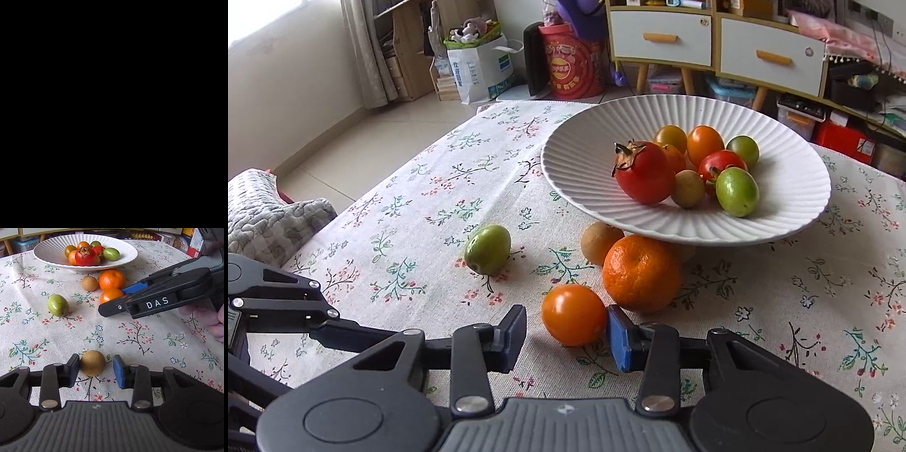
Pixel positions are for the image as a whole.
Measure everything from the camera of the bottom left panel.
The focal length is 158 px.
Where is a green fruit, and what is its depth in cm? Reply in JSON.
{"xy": [57, 304], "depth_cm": 19.3}
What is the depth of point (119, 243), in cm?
33.1
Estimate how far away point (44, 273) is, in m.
0.281
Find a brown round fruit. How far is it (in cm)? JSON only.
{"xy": [89, 283], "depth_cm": 24.0}
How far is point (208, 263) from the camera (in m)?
0.121
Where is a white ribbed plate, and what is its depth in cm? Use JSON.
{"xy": [50, 247], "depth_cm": 30.4}
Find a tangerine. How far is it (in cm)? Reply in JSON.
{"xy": [112, 279], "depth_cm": 23.1}
